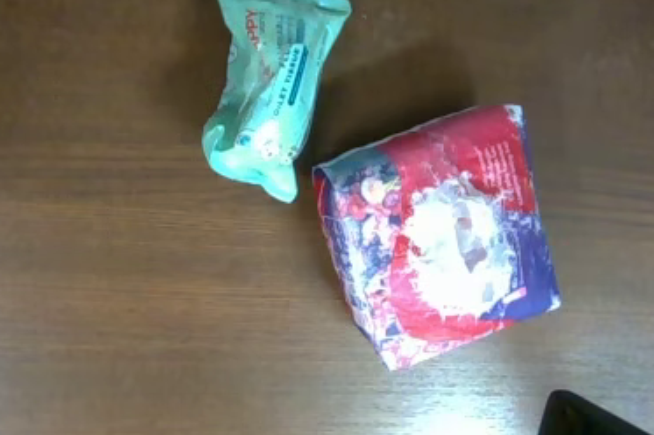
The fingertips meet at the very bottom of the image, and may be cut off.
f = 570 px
what sideways move puts the gripper in line with the green wipes pack @ (283, 20)?

Estimate: 11 mm right.

Ignoring left-right and up-down, how far ahead of the fingers along the gripper's axis is the green wipes pack @ (283, 20)?

Approx. 260 mm.

Does the hand have to go higher or lower in its camera image to point at the green wipes pack @ (283, 20)?

That's a move up.

